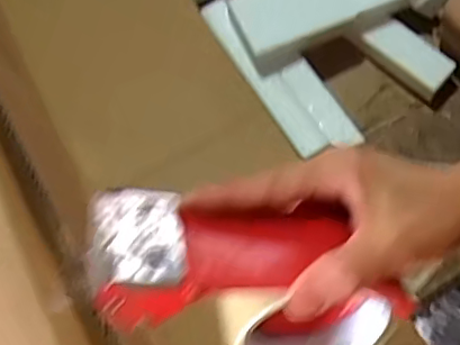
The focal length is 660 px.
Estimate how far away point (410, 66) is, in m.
0.65
